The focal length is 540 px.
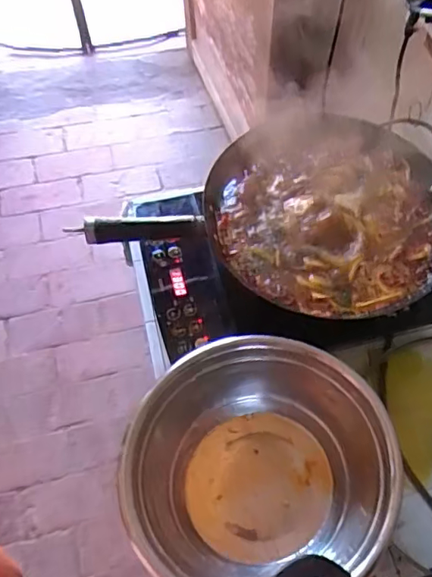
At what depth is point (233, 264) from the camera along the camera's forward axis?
2.123 feet

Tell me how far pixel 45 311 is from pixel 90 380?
25.4 centimetres

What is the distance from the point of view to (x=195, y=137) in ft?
6.426

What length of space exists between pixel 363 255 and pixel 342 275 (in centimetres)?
3.8

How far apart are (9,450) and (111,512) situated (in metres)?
0.310

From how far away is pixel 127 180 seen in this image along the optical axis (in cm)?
187.9

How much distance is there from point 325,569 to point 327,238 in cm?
38.8

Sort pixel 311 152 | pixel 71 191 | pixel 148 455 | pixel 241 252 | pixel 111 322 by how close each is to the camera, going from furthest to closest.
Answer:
pixel 71 191 → pixel 111 322 → pixel 311 152 → pixel 241 252 → pixel 148 455

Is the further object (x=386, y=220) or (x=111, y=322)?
(x=111, y=322)

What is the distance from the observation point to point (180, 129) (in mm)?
1976

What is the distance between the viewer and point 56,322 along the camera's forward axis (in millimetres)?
1571

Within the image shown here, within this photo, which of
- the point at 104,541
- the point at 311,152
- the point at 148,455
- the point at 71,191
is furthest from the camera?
the point at 71,191

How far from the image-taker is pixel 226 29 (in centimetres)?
161.0

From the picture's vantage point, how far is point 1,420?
4.707 ft

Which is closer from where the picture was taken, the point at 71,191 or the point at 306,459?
the point at 306,459

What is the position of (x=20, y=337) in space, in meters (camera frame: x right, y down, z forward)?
(-0.534, 0.144, 1.559)

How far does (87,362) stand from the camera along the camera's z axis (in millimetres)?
1506

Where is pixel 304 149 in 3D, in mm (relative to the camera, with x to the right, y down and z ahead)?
(120, -183, 721)

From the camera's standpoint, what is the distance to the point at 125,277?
1.613m

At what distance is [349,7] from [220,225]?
532 mm

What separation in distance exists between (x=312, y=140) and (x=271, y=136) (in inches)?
2.15

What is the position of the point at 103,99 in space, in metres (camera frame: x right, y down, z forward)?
(-0.386, -0.660, 2.026)
